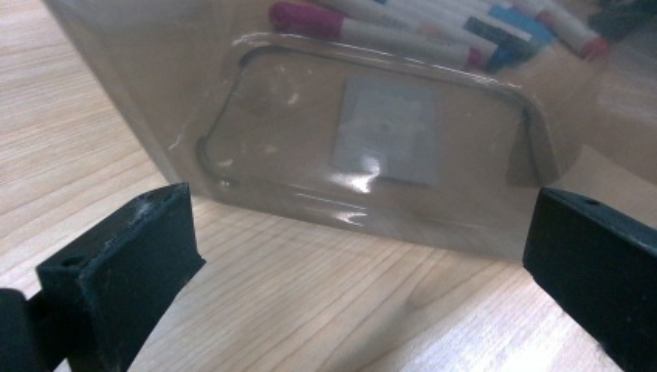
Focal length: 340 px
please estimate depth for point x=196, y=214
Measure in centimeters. 14.1 cm.
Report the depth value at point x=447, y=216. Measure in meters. 0.157 m.
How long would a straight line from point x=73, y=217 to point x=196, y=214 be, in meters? 0.047 m.
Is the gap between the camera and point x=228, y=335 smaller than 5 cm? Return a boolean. False
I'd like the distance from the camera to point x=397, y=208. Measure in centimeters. 15.6 cm.
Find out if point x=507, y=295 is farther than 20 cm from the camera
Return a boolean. False
